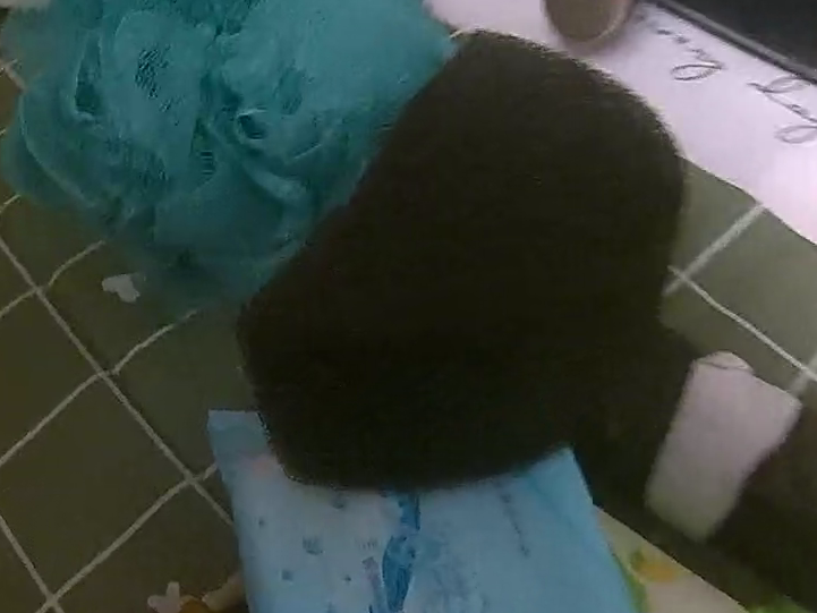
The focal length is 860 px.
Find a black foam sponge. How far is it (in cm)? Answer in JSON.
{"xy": [442, 334], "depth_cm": 15.1}
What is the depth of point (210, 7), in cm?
18.4
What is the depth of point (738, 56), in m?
0.322
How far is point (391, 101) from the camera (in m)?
0.198
